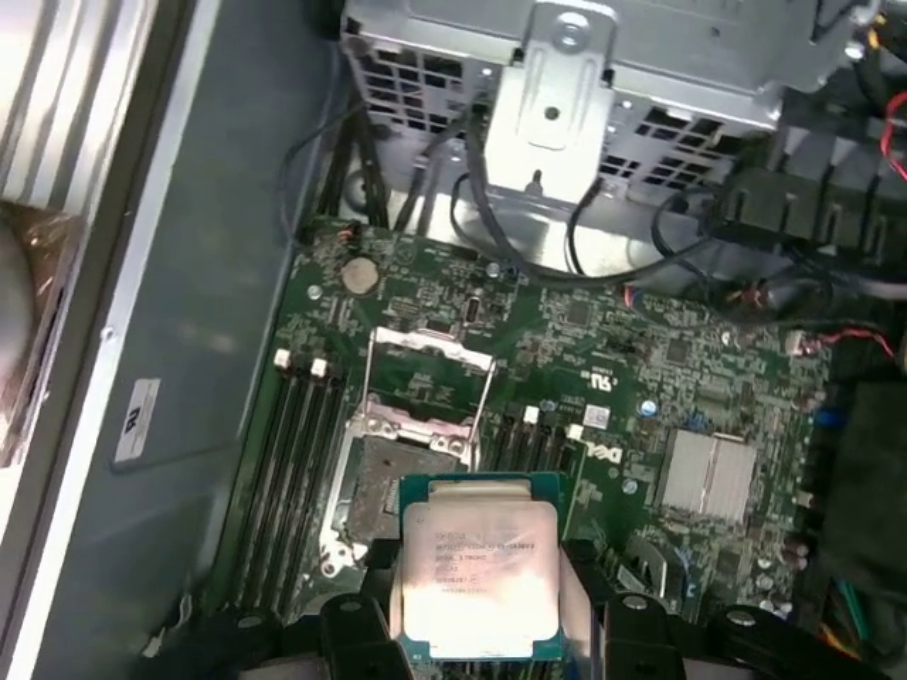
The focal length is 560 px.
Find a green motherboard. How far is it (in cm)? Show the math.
Location: (675, 431)
Edge pixels: (254, 409), (793, 517)
Apparent span = sqrt((793 - 254)^2 + (517 - 409)^2) = 550 px
True span ≈ 30.1 cm
Distance from the camera = focal length * true span / apparent span = 560 * 30.1 / 550 = 30.6 cm
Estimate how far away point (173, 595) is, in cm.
27.9
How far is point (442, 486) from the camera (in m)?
0.160
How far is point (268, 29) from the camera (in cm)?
22.6
